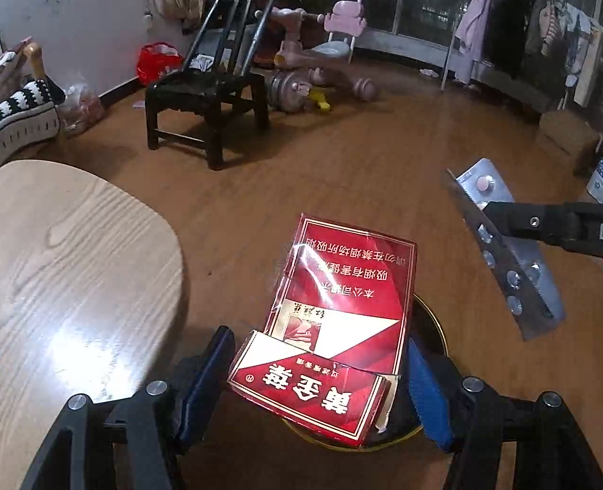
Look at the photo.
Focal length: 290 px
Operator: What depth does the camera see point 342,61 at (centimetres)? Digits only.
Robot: 135.3
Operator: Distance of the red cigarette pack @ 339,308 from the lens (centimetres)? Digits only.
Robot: 10.8
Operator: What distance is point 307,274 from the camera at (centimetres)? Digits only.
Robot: 11.6
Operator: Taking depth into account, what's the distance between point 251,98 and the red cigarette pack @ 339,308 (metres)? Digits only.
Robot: 1.179
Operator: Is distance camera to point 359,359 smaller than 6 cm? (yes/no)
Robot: no
